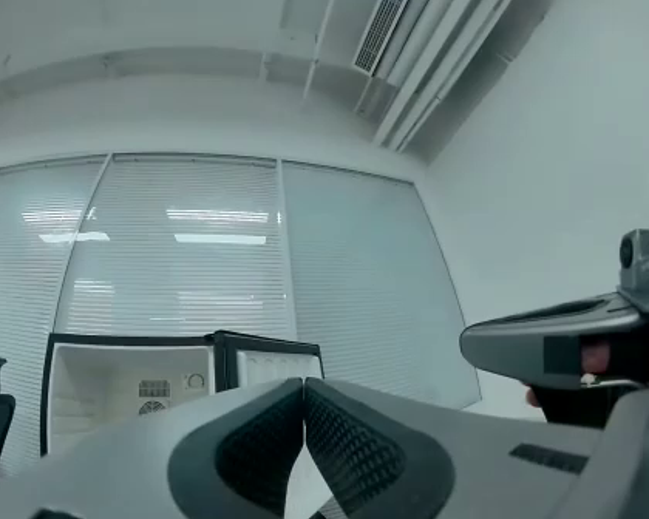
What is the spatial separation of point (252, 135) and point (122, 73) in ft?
5.284

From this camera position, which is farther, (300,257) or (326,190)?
(326,190)

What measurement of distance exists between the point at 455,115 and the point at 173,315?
240.4 cm

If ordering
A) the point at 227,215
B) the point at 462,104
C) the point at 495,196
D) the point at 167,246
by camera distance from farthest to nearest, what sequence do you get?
the point at 462,104 → the point at 495,196 → the point at 227,215 → the point at 167,246

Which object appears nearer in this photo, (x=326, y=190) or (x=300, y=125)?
(x=326, y=190)

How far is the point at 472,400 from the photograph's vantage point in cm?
111.4

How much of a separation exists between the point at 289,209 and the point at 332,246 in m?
0.321

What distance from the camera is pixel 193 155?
1.231 metres

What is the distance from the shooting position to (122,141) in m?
1.102

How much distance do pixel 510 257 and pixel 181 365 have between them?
1.651 meters

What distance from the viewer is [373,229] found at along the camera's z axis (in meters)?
1.419

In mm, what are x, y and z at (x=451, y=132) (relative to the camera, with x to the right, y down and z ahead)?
(1075, -1048, 1707)

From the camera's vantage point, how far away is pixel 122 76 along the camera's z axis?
137.0 centimetres

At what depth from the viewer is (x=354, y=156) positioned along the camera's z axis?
5.549 feet

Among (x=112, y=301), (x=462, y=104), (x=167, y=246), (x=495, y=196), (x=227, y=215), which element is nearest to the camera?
(x=112, y=301)

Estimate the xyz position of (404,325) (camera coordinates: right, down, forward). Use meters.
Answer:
(0.420, 0.342, 1.184)

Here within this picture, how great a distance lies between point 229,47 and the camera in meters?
1.408

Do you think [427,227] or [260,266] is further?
[427,227]

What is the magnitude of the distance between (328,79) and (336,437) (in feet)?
8.345

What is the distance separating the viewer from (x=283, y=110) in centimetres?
170.3

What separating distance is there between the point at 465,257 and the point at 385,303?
2.404 ft

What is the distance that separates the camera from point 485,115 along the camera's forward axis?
1.386 meters

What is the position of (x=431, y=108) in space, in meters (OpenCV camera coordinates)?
(0.854, -1.159, 1.575)
